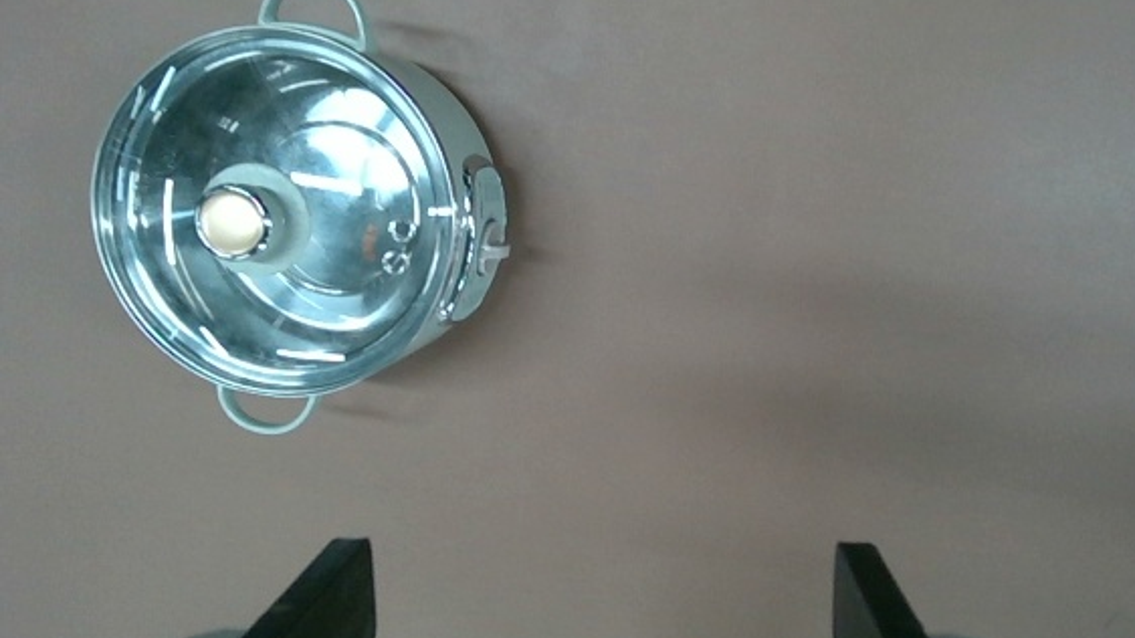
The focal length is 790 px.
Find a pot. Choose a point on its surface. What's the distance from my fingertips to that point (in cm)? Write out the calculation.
Where the fingertips would meet: pixel (603, 585), depth ≈ 16.4 cm
Pot: pixel (297, 204), depth ≈ 47.7 cm
Ahead = object depth - fingertip depth = 47.7 - 16.4 = 31.3 cm
Right of the fingertips ≈ -20.7 cm
Down from the fingertips ≈ -11.4 cm
Total distance = √(ahead² + right² + down²) = √(31.3² + (-20.7)² + (-11.4)²) = 39.2 cm
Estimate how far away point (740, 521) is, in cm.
67.5
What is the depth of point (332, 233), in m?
0.596
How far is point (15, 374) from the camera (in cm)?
66.7
